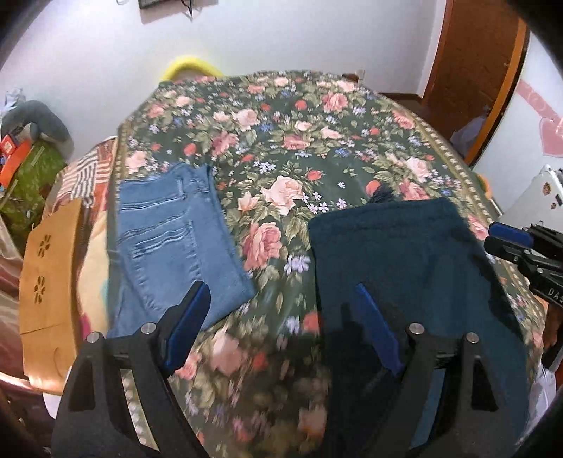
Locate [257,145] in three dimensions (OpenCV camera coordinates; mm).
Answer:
(-48, -152, 381)

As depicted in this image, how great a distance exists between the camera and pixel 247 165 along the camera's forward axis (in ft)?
1.066

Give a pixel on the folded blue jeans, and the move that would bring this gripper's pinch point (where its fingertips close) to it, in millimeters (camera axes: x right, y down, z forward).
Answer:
(169, 240), offset (-169, -16, 160)

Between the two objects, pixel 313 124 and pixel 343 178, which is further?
pixel 313 124

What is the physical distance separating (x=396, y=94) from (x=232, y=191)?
211.4 centimetres

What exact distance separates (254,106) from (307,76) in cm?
18.8

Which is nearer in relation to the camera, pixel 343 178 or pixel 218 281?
pixel 218 281

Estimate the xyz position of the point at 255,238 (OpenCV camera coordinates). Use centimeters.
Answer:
(-3.2, 1.3, 25.0)

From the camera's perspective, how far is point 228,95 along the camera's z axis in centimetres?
44.5

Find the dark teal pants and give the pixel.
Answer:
(405, 268)

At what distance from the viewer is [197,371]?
0.604 ft

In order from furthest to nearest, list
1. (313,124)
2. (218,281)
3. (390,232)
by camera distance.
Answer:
(313,124)
(218,281)
(390,232)

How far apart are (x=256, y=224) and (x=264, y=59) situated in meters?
1.285

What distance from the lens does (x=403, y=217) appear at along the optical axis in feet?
0.611

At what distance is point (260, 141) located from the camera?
15.28 inches

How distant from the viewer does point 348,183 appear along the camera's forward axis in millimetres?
283

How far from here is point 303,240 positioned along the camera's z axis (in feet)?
0.753

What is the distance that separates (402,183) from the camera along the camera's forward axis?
0.966 feet

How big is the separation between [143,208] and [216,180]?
5.51 inches
